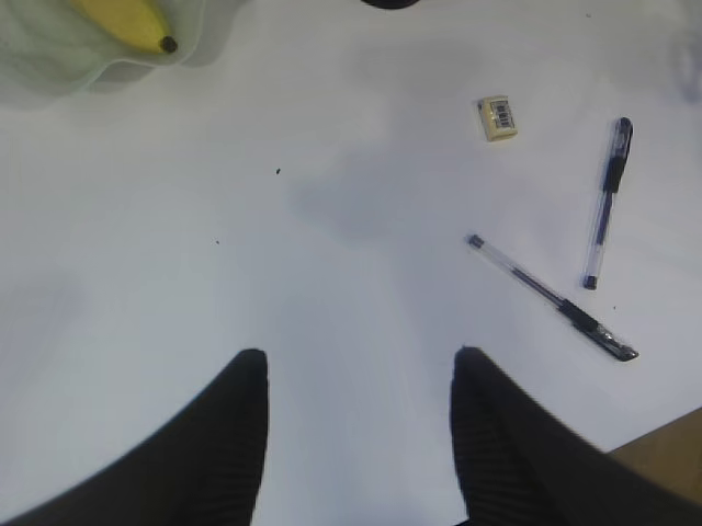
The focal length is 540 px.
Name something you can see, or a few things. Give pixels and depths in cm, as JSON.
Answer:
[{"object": "pens", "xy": [550, 296], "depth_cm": 40.4}, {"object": "eraser", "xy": [497, 118], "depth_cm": 41.8}]

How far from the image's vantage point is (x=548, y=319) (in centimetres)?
40.1

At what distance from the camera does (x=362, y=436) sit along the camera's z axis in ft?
1.157

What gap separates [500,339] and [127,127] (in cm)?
29.8

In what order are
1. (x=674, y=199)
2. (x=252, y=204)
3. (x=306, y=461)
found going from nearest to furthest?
(x=306, y=461) < (x=252, y=204) < (x=674, y=199)

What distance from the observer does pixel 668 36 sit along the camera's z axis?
0.489 metres

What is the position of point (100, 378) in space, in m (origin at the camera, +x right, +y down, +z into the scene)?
(-0.152, 0.081, 0.329)

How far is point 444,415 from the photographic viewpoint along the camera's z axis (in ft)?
1.205

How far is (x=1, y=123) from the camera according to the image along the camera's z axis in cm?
35.0

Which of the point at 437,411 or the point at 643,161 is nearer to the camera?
the point at 437,411

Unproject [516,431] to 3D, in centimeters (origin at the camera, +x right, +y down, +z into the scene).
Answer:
(2.5, 2.9, 8.4)

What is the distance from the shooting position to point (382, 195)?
0.395m

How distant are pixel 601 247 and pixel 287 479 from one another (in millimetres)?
289

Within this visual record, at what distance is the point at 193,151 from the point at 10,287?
0.458 ft

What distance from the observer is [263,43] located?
15.83 inches

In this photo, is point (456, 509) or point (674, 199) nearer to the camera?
point (456, 509)

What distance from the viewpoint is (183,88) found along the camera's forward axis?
381mm

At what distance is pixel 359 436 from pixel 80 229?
8.77 inches
